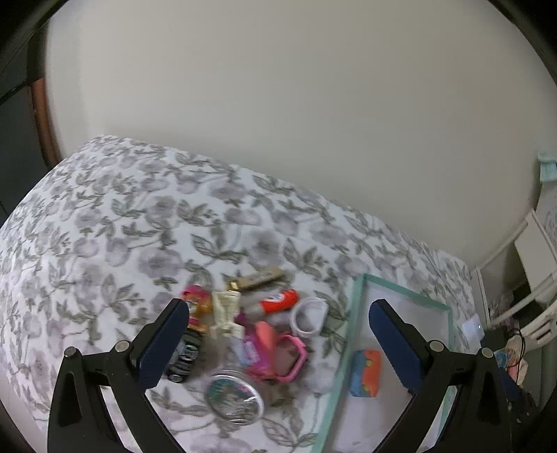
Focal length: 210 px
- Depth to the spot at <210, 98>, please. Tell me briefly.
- About 390 mm.
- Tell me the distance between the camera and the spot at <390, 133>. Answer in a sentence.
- The spot at <390, 133> sits about 341 mm away.
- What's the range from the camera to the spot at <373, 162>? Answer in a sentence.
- That's 393 mm.
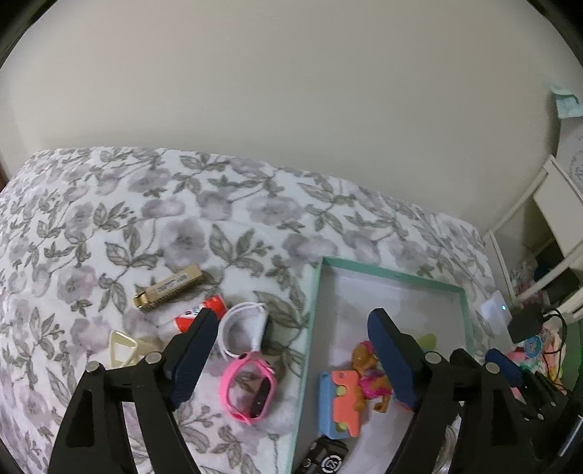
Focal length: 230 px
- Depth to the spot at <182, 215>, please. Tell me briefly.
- About 284 mm.
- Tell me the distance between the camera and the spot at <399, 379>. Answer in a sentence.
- The spot at <399, 379> sits about 73 mm away.
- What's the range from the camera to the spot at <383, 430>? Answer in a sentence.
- That's 163 mm.
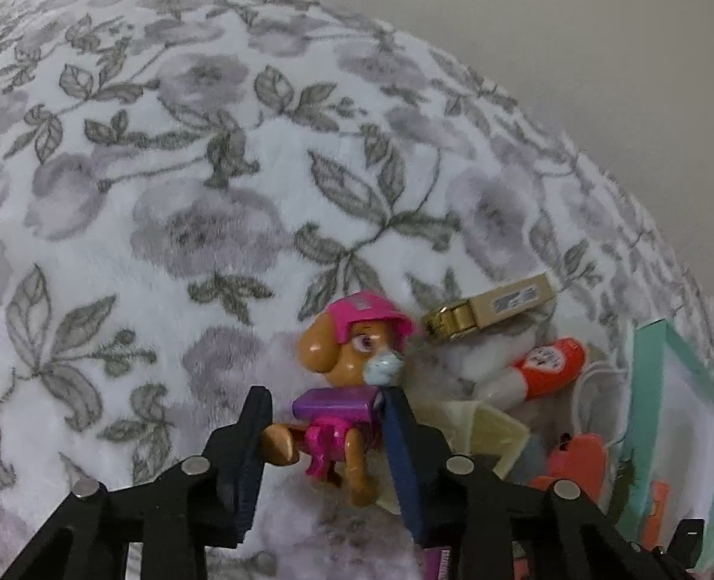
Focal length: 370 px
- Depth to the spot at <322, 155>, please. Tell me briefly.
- About 196 mm.
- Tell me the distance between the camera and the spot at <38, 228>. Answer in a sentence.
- The spot at <38, 228> sits about 130 mm away.
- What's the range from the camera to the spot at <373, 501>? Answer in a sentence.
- That's 106 mm.
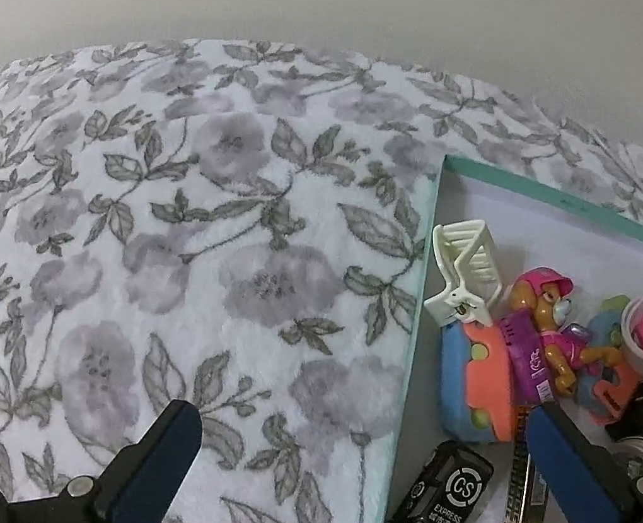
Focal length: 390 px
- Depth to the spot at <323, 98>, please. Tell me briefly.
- About 336 mm.
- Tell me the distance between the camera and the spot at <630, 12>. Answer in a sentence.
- The spot at <630, 12> sits about 253 mm away.
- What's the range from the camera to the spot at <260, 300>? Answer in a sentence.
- That's 227 mm.
